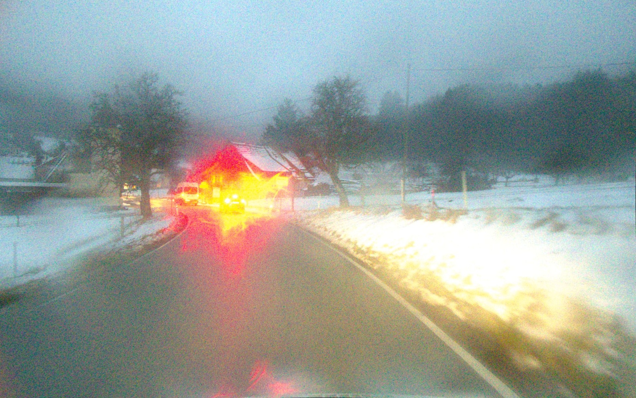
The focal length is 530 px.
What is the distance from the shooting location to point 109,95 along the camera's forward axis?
41.3 metres

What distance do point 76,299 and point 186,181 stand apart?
214 feet

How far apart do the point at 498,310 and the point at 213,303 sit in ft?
13.1

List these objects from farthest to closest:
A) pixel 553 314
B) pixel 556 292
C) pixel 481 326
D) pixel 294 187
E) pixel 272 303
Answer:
pixel 294 187 > pixel 272 303 > pixel 481 326 > pixel 556 292 > pixel 553 314

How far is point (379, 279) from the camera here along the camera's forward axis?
10.3 meters

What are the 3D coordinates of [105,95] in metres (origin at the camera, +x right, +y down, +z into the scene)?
(-16.88, -7.43, 41.47)

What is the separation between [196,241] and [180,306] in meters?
12.1

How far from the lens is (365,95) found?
103 ft

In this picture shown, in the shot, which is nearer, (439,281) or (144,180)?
(439,281)

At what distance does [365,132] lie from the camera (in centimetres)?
2805

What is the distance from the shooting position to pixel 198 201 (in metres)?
63.8

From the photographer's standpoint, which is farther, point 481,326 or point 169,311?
point 169,311

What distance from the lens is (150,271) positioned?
11.3m

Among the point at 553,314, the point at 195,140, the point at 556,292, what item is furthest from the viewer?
the point at 195,140

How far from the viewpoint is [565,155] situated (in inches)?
2771

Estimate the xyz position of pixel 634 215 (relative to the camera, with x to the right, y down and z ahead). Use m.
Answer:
(3.95, 0.24, 6.78)

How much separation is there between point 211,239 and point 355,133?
10346 mm

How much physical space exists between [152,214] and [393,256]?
35.6m

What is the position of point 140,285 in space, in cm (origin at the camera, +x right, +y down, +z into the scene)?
(-328, 154, 962)

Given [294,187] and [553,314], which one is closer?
[553,314]

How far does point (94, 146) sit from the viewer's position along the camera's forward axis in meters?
52.1

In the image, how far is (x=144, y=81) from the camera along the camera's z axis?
1645 inches

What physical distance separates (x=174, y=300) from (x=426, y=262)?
457 centimetres
